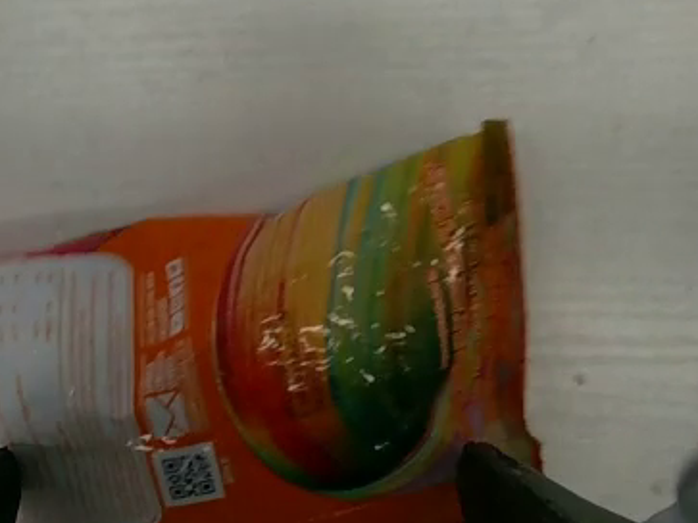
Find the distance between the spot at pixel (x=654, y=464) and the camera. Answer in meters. About 0.171 meters
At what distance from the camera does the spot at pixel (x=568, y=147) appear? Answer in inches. About 6.3 inches
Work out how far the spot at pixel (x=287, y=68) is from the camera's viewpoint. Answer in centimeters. About 15.8 centimeters
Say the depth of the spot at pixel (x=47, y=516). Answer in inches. About 5.6 inches
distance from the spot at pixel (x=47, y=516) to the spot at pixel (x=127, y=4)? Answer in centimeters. About 10.6 centimeters
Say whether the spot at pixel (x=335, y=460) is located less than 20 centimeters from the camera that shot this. Yes
